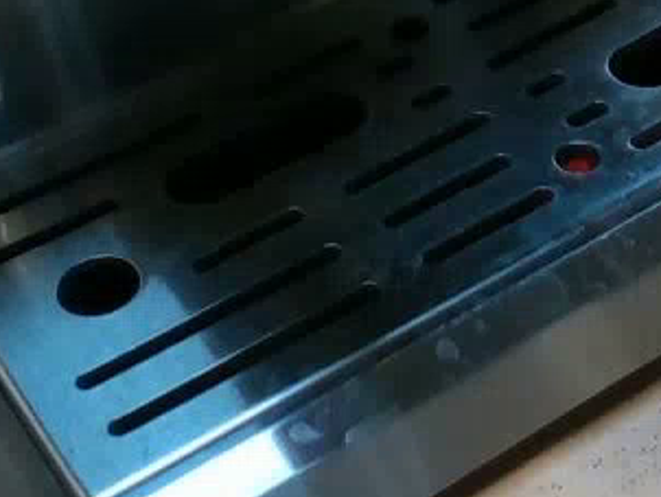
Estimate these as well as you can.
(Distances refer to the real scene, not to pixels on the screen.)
| distance between point <578, 156> and point <519, 14> | 6 cm |
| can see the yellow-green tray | N |
| point <395, 329> camera depth | 28 cm |
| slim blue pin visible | N |
